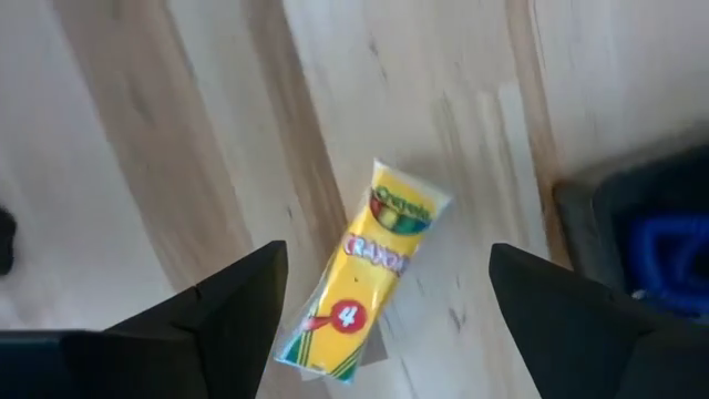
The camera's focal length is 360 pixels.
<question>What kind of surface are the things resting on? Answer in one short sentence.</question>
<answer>They are on a light wooden surface with some browner strips.</answer>
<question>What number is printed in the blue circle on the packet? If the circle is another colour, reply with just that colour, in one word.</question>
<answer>Red</answer>
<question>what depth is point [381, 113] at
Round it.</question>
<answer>16 centimeters from the camera.</answer>
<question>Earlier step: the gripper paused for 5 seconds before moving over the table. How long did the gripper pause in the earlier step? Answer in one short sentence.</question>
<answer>The gripper paused for 5 seconds.</answer>
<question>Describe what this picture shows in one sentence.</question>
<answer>A small packet of crayons lies between two dark gripper fingers, with a dark container holding something blue partly visible at the right edge.</answer>
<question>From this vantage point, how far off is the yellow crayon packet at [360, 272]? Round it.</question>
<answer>The depth is 14 centimeters.</answer>
